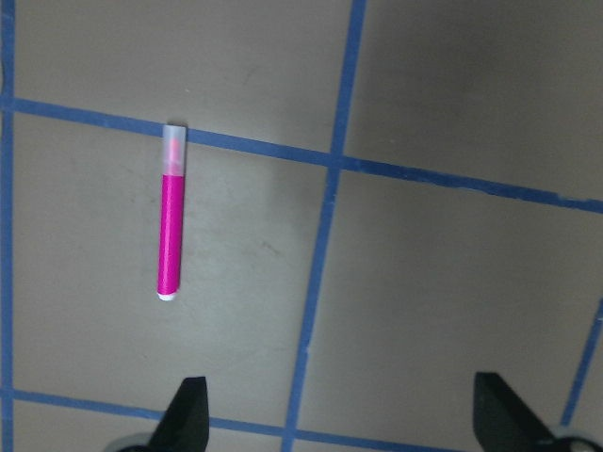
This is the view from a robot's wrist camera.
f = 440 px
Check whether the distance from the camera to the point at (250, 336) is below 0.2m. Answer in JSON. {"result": false}
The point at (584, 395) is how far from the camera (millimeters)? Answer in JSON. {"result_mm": 386}
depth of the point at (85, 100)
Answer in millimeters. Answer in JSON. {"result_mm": 316}
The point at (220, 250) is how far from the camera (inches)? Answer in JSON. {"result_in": 14}
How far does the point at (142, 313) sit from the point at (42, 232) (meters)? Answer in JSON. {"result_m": 0.10}
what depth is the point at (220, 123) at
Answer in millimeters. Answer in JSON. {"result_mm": 322}
